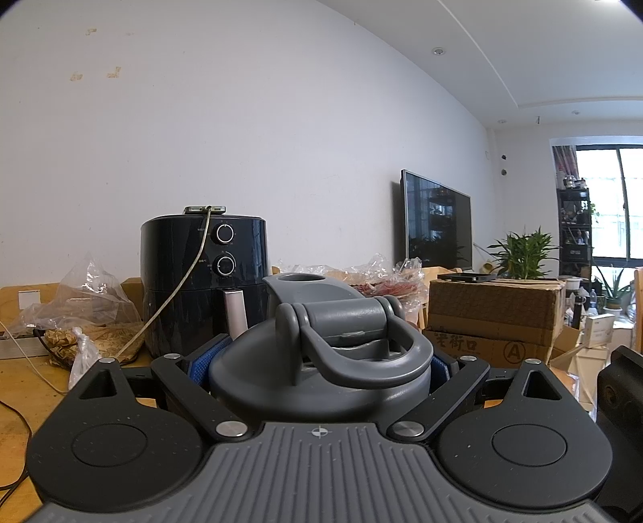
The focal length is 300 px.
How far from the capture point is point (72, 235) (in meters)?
0.641

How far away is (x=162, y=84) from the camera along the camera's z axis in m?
0.767

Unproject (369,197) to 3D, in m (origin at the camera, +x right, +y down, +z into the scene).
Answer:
(0.247, -0.366, 1.442)

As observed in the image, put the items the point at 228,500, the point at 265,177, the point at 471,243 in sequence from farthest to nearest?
the point at 471,243
the point at 265,177
the point at 228,500

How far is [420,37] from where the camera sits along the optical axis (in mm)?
1439

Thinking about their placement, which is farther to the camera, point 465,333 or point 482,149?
point 482,149

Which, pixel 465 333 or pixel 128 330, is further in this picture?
pixel 128 330

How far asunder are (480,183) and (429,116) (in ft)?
3.274

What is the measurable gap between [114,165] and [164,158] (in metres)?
0.172

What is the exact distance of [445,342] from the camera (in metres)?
0.475

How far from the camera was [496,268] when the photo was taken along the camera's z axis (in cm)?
207.7

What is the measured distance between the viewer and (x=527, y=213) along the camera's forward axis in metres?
2.580

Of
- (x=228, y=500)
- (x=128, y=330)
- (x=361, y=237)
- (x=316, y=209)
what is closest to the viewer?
(x=228, y=500)

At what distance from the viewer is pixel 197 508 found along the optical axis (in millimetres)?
37

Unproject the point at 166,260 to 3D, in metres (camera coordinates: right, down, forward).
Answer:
(-0.262, -0.018, 0.468)

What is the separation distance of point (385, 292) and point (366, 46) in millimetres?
1623

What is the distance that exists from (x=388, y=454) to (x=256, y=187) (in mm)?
1075

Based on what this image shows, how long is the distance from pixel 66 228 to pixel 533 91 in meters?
3.246

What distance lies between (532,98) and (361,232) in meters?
2.331

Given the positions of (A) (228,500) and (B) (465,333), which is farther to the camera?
(B) (465,333)

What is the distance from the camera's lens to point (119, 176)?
2.378 feet

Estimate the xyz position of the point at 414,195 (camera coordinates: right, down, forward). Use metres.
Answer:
(0.534, -0.425, 1.575)

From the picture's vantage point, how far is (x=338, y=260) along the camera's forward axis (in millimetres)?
1323
